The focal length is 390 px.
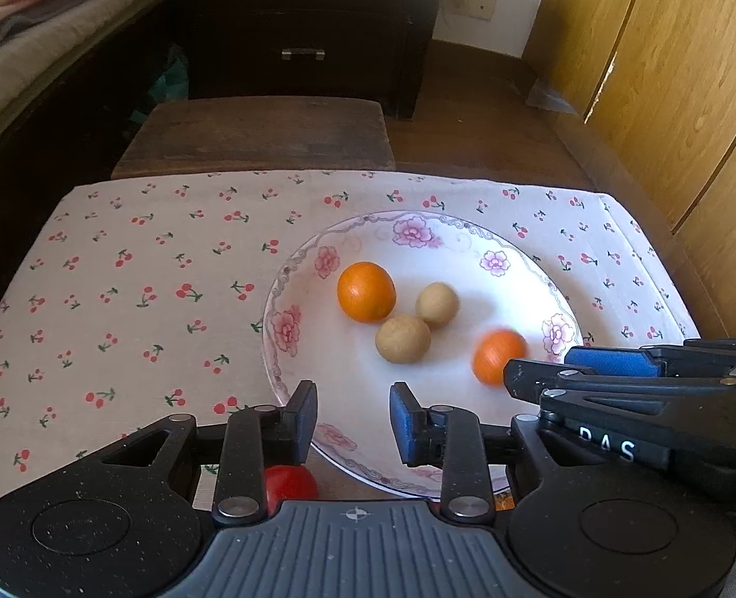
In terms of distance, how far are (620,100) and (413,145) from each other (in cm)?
53.9

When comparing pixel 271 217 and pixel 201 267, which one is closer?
pixel 201 267

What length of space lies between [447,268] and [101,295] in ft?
0.791

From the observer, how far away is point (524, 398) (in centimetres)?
16.3

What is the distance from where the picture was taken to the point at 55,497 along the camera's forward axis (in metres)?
0.049

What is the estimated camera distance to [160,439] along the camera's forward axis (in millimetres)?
83

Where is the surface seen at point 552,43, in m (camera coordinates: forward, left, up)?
(0.912, -0.572, 0.784)

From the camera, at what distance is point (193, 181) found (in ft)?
0.988

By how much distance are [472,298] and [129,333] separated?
223 millimetres

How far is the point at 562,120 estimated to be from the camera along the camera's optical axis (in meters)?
0.961

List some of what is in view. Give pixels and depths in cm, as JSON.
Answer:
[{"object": "cherry-print cloth", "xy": [121, 287], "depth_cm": 23.0}, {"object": "red fruit", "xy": [289, 486], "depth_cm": 15.5}, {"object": "dark wooden stool", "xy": [257, 133], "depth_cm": 35.8}, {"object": "white floral plate", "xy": [462, 256], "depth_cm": 26.4}, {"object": "dark drawer chest", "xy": [305, 16], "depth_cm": 64.6}]

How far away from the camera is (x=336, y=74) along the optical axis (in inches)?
30.43

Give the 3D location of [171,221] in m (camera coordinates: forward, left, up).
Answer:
(0.275, 0.154, 0.061)

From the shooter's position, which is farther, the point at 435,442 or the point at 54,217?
the point at 54,217

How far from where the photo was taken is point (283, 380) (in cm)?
17.9

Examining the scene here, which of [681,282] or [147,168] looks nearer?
[147,168]

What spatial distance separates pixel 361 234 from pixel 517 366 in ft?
0.435

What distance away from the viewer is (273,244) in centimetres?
27.4
